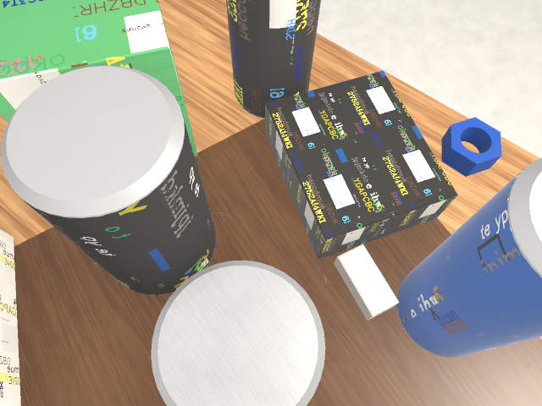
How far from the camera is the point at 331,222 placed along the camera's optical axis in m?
0.235

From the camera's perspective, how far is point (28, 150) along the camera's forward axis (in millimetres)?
150

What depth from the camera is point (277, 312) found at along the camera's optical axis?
8.42 inches

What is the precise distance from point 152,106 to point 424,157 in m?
0.164

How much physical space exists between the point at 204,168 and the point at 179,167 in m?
0.130

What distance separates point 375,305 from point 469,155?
118mm

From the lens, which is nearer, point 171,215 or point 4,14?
point 171,215

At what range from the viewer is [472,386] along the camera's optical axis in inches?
9.17

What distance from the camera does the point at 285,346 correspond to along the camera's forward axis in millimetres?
207

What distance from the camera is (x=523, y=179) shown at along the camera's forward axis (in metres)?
0.137

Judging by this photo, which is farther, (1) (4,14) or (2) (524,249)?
(1) (4,14)

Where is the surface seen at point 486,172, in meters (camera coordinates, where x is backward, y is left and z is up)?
(-0.290, -0.145, 0.021)

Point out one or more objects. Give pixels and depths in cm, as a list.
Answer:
- can (238, 339): 20.8 cm
- block (365, 282): 24.1 cm

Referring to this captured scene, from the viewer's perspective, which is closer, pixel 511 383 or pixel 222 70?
pixel 511 383

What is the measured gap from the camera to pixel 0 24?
20.8 cm

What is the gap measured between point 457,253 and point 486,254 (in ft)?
0.073

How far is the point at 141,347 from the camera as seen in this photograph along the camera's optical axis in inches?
9.42

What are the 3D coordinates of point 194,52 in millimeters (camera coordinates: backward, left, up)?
(-332, 59, 116)
